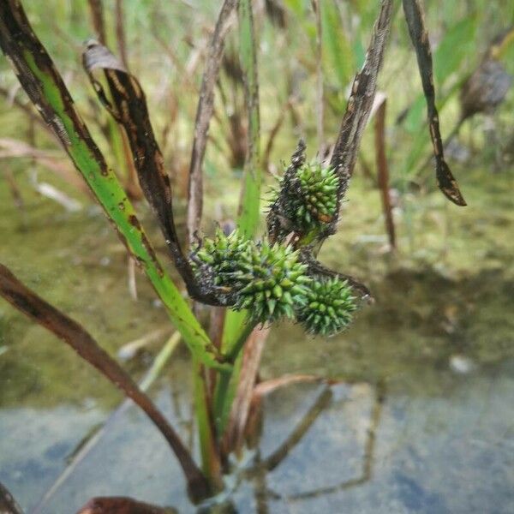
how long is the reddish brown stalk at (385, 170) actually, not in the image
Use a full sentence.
Measured along its longest side, the reddish brown stalk at (385, 170) is about 6.2cm.
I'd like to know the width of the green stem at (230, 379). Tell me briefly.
For the green stem at (230, 379), the width is 0.6cm.
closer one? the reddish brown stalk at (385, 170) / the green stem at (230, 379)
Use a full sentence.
Between the reddish brown stalk at (385, 170) and the green stem at (230, 379), the lens is nearest to the green stem.
